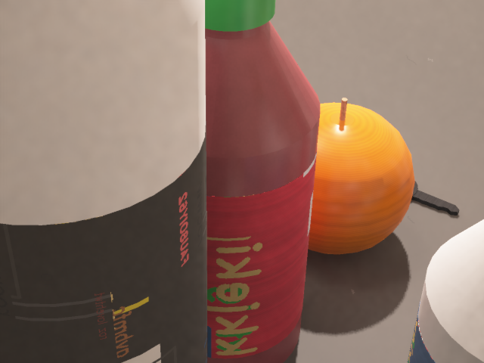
> What's the distance from my viewpoint to the spot at x=228, y=297? Report lengths in cm.
It's roughly 31.2 cm from the lens.
> Camera-to-spot at x=292, y=163 range? Report lengths in cm.
Approximately 28.5 cm.
> Given the spot at x=392, y=20 and the spot at x=214, y=320, return the one closer to the camera.
The spot at x=214, y=320 is closer.
> which is deeper the spot at x=295, y=277 or the spot at x=234, y=172
Probably the spot at x=295, y=277.
> For this image, determine the depth of the spot at x=234, y=71. Report lengths in cm.
Depth: 27.0 cm.
> Give an estimate of the distance between the spot at x=295, y=277 and the spot at x=292, y=163. Report lengths in cm.
Roughly 5.8 cm.
